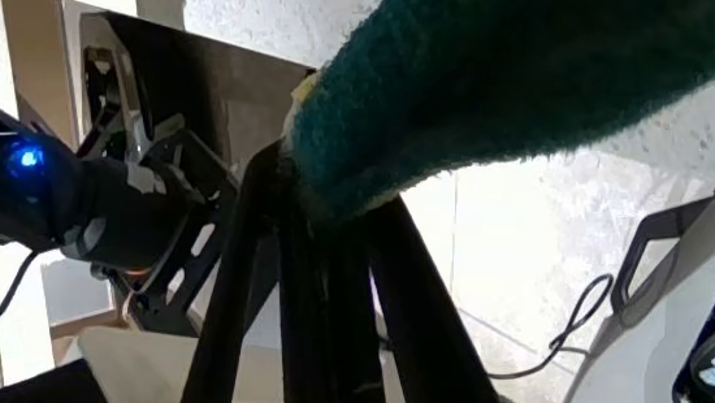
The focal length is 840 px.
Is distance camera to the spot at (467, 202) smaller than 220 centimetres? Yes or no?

yes

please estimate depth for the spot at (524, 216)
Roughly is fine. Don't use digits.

one hundred fifty-two centimetres

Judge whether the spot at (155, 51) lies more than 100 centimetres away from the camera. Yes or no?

yes

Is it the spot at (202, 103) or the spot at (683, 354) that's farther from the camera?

the spot at (202, 103)

